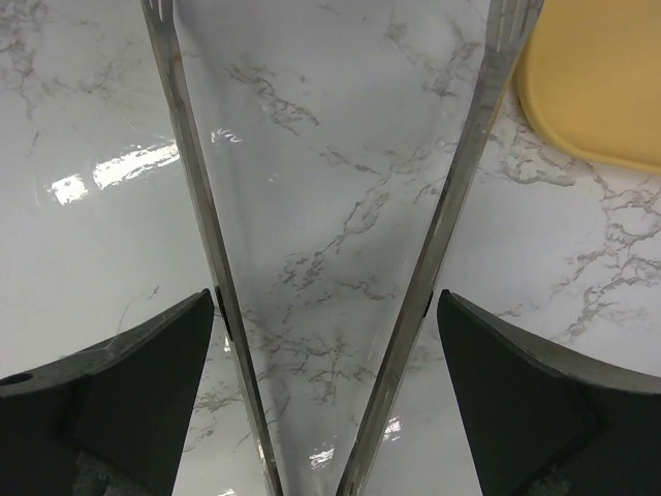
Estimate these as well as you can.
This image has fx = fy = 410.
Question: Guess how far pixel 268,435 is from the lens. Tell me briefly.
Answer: Roughly 17.1 cm from the viewpoint.

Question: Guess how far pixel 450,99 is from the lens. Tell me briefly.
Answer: Roughly 16.3 cm from the viewpoint.

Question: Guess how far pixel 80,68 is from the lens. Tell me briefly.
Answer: Roughly 14.7 cm from the viewpoint.

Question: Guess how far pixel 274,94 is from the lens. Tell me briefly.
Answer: Roughly 15.6 cm from the viewpoint.

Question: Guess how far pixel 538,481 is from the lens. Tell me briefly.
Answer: Roughly 8.1 cm from the viewpoint.

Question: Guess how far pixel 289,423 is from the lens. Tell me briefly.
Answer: Roughly 17.1 cm from the viewpoint.

